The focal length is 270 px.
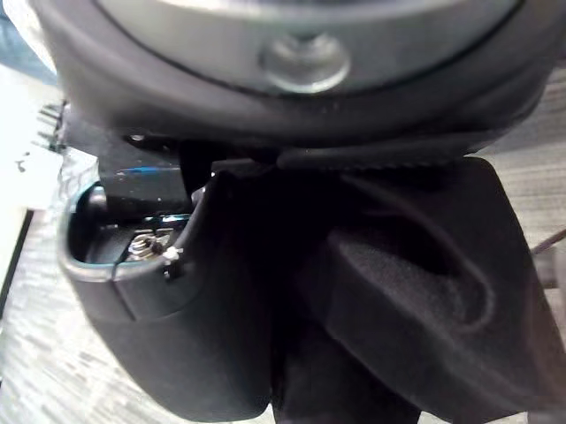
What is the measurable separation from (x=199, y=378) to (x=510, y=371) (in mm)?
79

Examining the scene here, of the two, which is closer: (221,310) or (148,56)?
(148,56)

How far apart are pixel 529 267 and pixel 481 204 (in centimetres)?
2.1

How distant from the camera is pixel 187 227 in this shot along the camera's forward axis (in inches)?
2.31

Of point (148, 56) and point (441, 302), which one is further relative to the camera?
point (441, 302)

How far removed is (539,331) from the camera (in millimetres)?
68

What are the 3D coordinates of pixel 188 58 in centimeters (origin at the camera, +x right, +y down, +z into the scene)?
(-1.7, -2.7, 4.5)

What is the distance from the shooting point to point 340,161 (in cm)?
6.2

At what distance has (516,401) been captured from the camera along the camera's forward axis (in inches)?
2.58

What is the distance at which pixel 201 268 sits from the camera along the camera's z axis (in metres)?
0.06

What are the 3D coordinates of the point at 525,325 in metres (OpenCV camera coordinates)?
(0.060, 0.028, 0.067)

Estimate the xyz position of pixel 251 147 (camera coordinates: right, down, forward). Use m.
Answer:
(-0.009, -0.016, 0.064)

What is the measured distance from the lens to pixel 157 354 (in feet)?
0.21

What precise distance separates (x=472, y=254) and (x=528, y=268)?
1.8cm

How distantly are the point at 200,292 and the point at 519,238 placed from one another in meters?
0.09

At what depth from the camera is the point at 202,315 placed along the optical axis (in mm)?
63

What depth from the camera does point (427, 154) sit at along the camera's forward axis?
0.209 ft

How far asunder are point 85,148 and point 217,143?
0.102 ft

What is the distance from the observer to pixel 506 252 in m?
0.07
